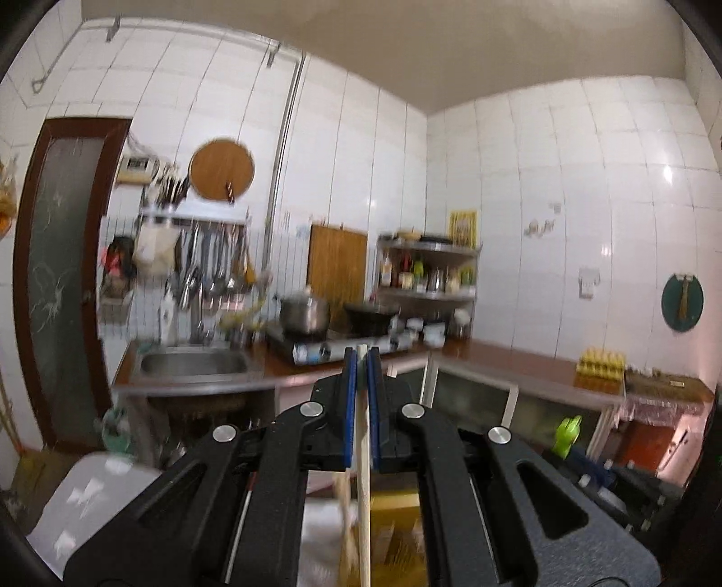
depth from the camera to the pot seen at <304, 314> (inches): 49
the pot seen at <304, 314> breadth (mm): 235
